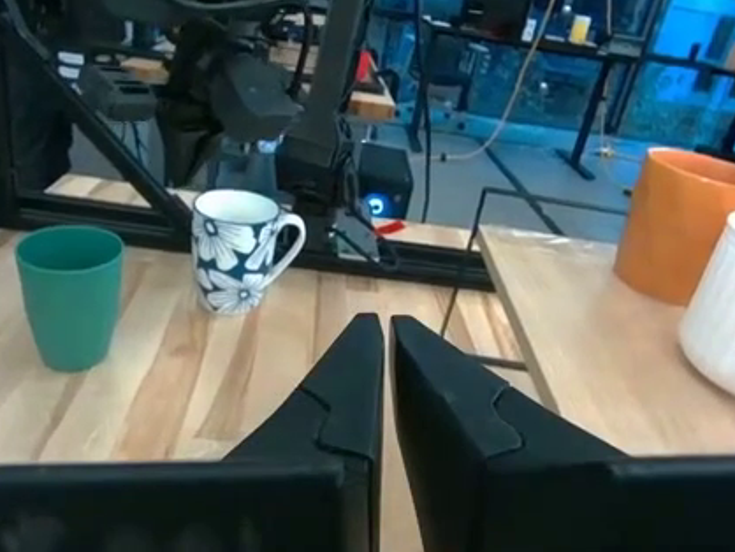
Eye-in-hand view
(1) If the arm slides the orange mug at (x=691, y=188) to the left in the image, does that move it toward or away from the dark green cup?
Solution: Toward.
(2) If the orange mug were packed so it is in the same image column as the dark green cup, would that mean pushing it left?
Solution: Yes.
